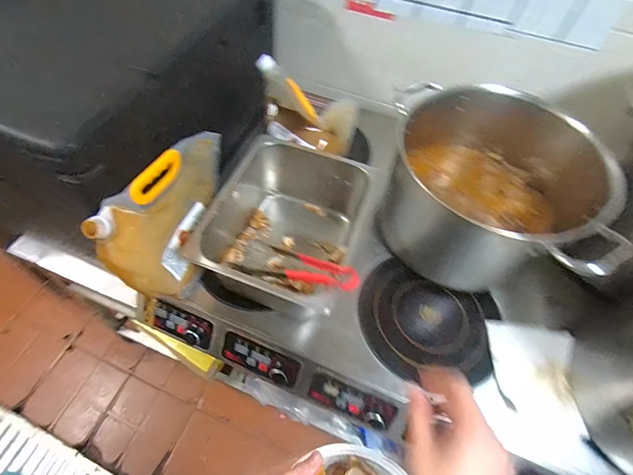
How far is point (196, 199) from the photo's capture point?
679 millimetres

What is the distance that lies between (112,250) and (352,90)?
2.604ft

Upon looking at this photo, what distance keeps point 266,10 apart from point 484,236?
703 millimetres

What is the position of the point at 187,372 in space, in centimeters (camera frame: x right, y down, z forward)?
(-52.3, 54.3, 141.2)

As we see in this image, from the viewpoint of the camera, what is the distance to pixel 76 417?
128.5 cm

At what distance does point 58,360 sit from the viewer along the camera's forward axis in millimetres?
1363

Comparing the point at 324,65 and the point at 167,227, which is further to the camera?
the point at 324,65

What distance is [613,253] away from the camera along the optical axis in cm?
60.5

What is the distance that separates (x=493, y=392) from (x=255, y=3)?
939mm

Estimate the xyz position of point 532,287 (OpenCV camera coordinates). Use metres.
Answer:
(0.472, 0.111, 0.837)

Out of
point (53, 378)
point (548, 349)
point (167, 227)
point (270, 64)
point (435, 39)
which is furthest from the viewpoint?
point (53, 378)

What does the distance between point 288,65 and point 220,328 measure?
77.8 cm

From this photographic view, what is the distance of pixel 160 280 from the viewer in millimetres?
618

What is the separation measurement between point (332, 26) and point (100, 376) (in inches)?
57.75

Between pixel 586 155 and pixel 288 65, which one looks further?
pixel 288 65

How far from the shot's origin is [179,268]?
0.65 m

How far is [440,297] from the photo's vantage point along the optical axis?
0.75 meters

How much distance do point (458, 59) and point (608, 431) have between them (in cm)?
81.1

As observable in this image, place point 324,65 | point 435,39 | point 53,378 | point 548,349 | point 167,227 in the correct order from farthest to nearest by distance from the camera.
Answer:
point 53,378
point 324,65
point 435,39
point 548,349
point 167,227

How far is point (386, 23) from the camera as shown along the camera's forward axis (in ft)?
2.97

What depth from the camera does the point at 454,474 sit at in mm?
298

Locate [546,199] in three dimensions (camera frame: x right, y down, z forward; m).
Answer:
(0.488, -0.080, 0.813)

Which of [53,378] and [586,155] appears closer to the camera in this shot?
[586,155]
